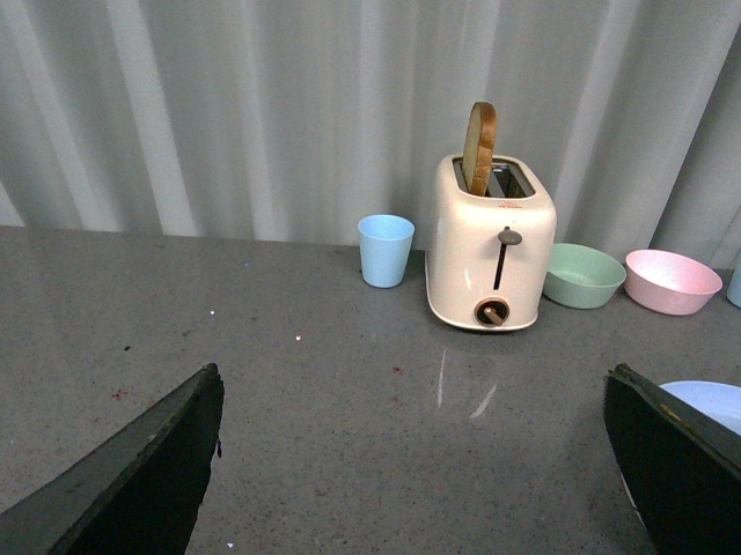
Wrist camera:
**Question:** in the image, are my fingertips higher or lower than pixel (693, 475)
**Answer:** The fingertips are higher in the image.

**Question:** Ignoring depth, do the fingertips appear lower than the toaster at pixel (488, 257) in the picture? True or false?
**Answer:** True.

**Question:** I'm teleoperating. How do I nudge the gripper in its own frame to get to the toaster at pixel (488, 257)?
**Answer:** It's 12 centimeters to the right, 16 centimeters down and 38 centimeters forward.

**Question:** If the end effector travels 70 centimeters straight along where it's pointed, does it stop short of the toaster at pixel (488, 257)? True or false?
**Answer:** False.

